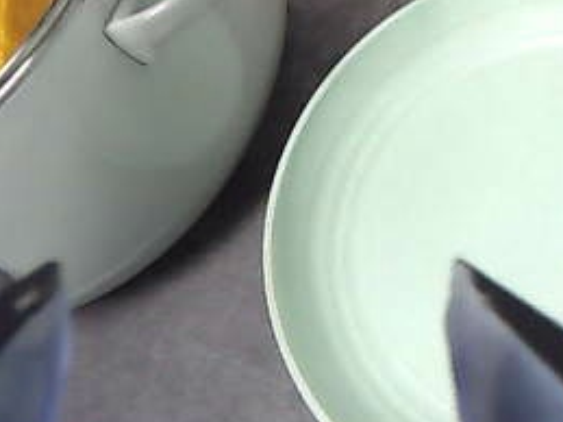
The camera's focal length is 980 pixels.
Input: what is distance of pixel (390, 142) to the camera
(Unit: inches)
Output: 15.2 inches.
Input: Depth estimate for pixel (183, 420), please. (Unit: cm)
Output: 39.5 centimeters.
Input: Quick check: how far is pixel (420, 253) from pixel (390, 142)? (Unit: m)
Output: 0.047 meters.
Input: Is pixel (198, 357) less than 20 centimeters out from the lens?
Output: No.
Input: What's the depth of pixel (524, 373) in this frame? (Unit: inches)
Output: 4.2 inches.
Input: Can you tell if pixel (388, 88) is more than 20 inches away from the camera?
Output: No.
